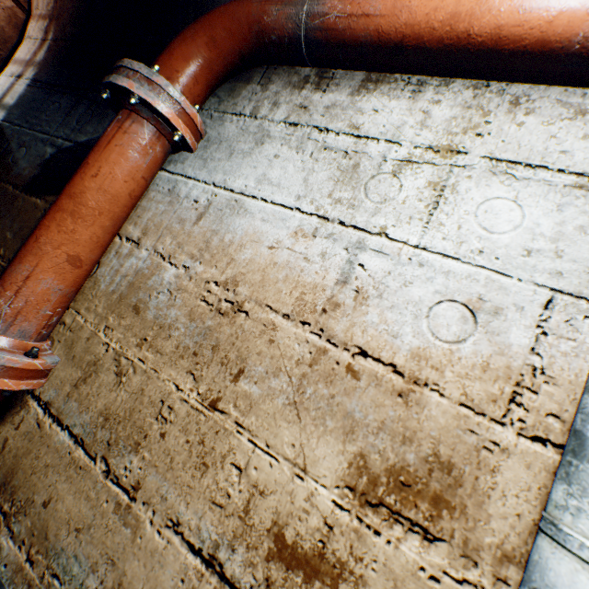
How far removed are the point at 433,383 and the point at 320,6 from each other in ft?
4.01

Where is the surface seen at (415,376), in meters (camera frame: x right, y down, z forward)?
(0.30, 0.20, 0.73)

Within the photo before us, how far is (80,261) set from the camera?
1062 millimetres

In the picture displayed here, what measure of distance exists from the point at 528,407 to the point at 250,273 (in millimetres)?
792

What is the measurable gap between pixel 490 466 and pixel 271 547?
1.75ft

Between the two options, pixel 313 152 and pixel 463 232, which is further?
pixel 313 152

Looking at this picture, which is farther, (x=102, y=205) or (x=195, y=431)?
(x=102, y=205)

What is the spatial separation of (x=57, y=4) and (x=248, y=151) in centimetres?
223

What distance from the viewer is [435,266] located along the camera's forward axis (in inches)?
31.4

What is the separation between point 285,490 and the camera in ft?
2.39

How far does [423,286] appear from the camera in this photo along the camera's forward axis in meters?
0.79

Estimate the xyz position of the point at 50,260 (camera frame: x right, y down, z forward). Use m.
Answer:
(-0.83, -0.11, 1.00)

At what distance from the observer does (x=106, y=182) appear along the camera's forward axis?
3.48 ft

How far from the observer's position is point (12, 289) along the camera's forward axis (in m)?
0.97

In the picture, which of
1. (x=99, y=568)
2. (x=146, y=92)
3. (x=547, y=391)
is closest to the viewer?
(x=547, y=391)

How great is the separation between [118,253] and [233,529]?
102 centimetres

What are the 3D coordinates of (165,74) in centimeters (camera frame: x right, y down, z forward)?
(-49, -84, 112)

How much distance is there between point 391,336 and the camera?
2.54ft

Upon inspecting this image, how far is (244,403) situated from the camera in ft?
2.72

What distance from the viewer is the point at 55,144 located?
5.18ft

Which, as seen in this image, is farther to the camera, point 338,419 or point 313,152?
point 313,152

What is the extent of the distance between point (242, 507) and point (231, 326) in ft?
1.57

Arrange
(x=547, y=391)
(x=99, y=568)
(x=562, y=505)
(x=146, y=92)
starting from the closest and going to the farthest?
1. (x=562, y=505)
2. (x=547, y=391)
3. (x=99, y=568)
4. (x=146, y=92)
